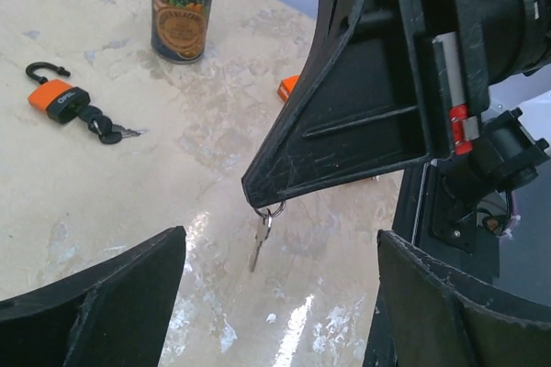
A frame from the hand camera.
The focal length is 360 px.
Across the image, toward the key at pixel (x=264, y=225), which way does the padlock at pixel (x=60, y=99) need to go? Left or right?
right

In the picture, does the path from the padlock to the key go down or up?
down

